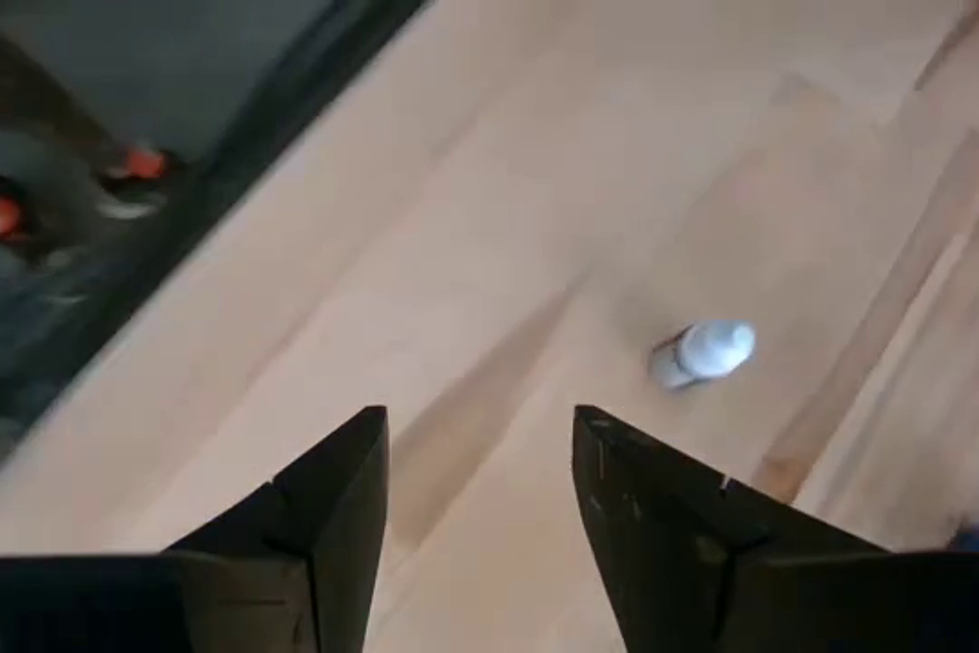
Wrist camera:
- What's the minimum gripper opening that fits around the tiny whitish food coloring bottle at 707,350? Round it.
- 2 centimetres or so.
